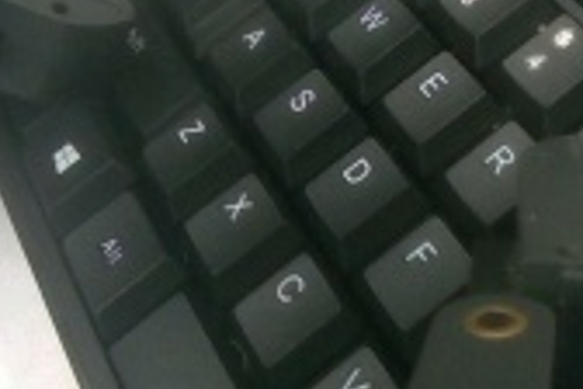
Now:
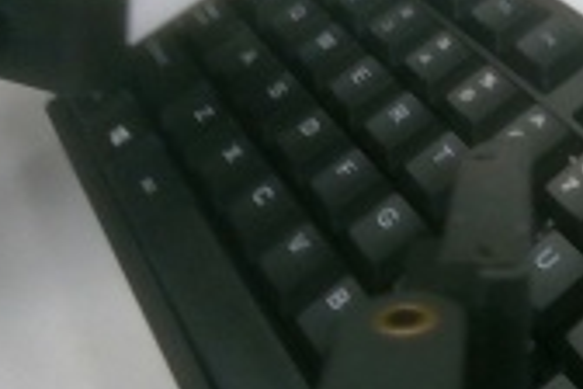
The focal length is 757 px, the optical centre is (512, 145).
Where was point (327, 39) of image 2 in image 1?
[374, 15]
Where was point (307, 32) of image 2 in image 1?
[341, 1]
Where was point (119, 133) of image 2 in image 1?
[66, 153]
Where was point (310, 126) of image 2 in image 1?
[357, 168]
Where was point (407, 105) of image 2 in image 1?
[511, 145]
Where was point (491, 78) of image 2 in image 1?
out of view
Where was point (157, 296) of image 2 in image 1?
out of view
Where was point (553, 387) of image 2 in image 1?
out of view
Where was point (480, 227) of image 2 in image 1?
on the gripper
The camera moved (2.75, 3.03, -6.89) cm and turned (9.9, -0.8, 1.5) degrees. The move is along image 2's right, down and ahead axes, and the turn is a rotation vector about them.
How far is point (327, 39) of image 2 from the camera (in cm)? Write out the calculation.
Same point in image 1: (374, 15)
Lens distortion: small
Without the rotation = (374, 15) rotated by (-9.9, 0.8, -1.5) degrees = (385, 151)
Parallax in y = 151 − 39 = 112 px
Pixels from centre = 151 − 145 = 6 px
Depth = (focal length × move down − pixels from centre × move ahead) / parallax = (757 × 3.03 − 6 × (-6.89)) / 112 = (2293.71 − (-41.34)) / 112 = 2335.05 / 112 = 20.8 cm
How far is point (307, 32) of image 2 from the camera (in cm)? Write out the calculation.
Same point in image 1: (341, 1)
Lens distortion: small
Without the rotation = (341, 1) rotated by (-9.9, 0.8, -1.5) degrees = (353, 138)
Parallax in y = 138 − 32 = 106 px
Pixels from centre = 138 − 145 = -7 px
Depth = (focal length × move down − pixels from centre × move ahead) / parallax = (757 × 3.03 − (-7) × (-6.89)) / 106 = (2293.71 − 48.23) / 106 = 2245.48 / 106 = 21.2 cm
